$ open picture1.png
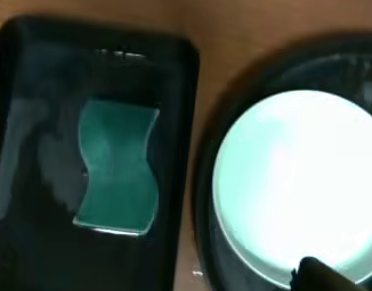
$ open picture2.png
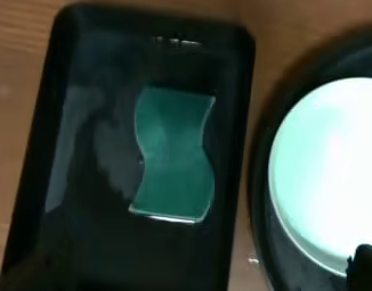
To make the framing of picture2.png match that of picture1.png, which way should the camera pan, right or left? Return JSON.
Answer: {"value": "right"}
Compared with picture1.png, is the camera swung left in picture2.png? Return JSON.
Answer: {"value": "yes"}
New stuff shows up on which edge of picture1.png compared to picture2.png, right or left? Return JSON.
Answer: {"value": "right"}
